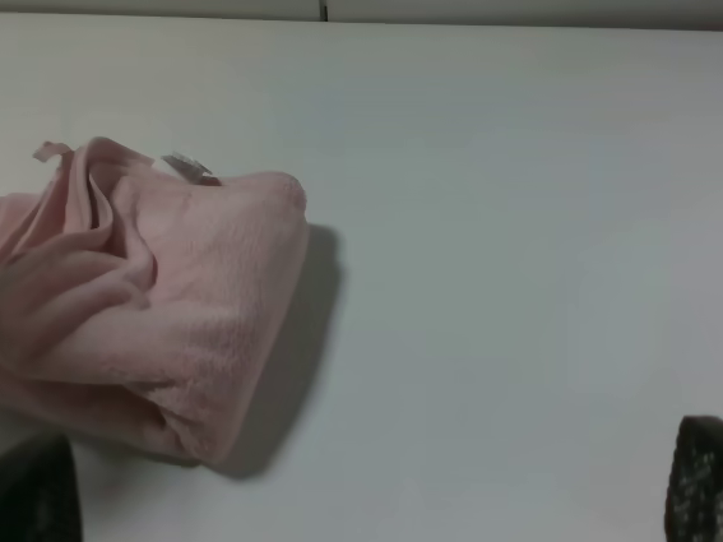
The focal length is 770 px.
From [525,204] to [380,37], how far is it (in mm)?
222

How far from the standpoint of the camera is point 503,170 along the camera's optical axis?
0.548 metres

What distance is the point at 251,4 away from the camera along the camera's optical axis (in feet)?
2.167

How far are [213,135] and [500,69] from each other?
23.4 cm

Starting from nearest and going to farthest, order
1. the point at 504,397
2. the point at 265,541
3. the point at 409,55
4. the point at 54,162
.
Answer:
the point at 265,541 < the point at 504,397 < the point at 54,162 < the point at 409,55

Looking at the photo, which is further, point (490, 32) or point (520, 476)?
point (490, 32)

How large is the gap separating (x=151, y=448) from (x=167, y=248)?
10.9cm

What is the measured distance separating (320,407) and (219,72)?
326 mm

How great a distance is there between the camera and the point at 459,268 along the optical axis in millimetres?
486

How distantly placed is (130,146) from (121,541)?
0.985 feet

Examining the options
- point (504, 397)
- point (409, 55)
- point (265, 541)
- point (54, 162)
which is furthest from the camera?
point (409, 55)

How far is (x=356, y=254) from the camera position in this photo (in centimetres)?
49.5

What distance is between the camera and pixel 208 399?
383 mm

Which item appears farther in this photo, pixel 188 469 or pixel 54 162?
pixel 54 162

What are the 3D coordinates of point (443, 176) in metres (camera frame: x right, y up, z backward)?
(0.057, 0.066, -0.544)

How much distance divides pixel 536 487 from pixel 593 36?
0.418 metres

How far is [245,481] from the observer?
0.392m

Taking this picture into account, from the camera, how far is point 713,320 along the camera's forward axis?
0.463 metres

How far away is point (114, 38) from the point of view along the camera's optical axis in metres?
0.658

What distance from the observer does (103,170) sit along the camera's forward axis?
0.455 metres

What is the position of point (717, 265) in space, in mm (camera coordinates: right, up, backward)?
(221, 3, -492)

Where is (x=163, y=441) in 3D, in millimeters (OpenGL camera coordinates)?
(-101, -88, -396)

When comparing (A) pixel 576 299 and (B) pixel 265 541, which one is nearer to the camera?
(B) pixel 265 541
